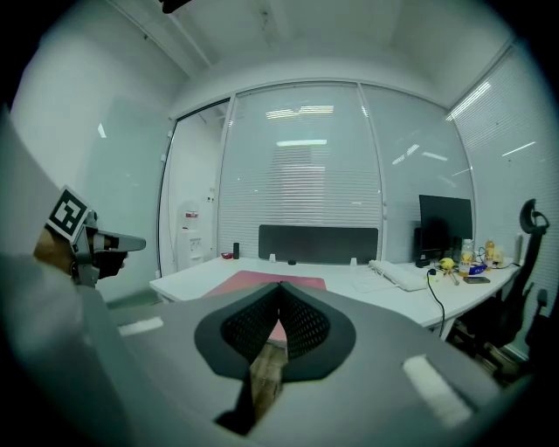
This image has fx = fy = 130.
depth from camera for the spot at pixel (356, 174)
The depth is 0.801 meters.

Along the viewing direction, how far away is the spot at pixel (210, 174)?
Around 2.341 meters.

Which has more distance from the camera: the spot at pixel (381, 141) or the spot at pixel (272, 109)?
The spot at pixel (272, 109) is further.

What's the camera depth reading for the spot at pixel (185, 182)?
I'd say 1.820 meters.

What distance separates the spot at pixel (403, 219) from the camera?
The depth is 0.726 meters.

